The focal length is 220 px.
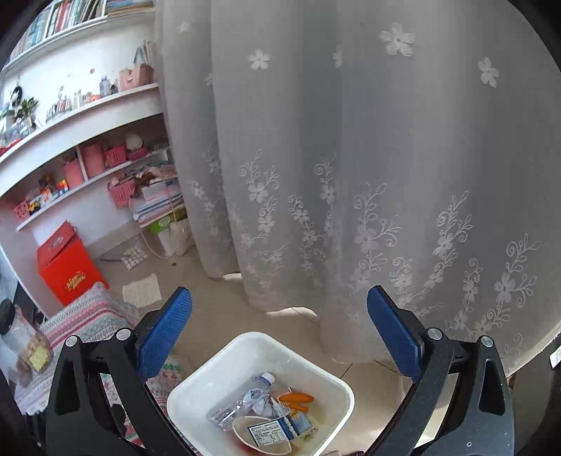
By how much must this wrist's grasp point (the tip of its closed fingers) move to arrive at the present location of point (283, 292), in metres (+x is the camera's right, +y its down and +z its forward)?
(0.007, 0.139, 0.446)

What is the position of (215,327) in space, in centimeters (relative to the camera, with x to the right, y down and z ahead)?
(-21.1, 31.9, 62.5)

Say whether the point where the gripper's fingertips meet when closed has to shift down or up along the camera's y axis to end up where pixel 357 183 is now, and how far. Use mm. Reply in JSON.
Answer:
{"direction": "up", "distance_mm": 94}

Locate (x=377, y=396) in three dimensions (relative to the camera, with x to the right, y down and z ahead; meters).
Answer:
(0.253, 0.442, 0.394)

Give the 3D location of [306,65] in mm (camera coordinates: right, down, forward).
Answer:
(41, -262, 273)

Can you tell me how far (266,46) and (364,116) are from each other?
21.3 centimetres

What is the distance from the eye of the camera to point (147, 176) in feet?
2.46

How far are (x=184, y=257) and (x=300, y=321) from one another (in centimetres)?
59.4

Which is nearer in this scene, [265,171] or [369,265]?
[369,265]

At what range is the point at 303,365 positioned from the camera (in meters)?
0.28

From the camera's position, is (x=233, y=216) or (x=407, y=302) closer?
(x=407, y=302)

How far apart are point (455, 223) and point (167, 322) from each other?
0.32 meters

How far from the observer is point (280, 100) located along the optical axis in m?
0.31

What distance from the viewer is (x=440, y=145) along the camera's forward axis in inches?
6.80

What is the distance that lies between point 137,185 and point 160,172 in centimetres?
12.6

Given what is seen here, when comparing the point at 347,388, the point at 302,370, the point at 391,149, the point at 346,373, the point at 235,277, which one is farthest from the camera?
the point at 235,277

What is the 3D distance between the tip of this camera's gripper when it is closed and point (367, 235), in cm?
17.9

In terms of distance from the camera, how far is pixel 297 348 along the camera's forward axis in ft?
1.81

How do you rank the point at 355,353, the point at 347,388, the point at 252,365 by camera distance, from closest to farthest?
the point at 347,388 → the point at 252,365 → the point at 355,353

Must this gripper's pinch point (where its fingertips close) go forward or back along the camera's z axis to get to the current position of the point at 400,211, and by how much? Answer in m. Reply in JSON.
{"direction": "forward", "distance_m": 0.095}

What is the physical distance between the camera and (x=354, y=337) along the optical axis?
378mm

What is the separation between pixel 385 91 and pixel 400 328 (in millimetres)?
213

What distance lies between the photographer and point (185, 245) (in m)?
0.90

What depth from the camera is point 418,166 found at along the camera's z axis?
19.2 centimetres

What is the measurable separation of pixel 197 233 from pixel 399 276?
61.3cm

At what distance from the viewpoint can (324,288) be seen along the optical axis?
52.7cm

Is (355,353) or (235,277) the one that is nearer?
(355,353)
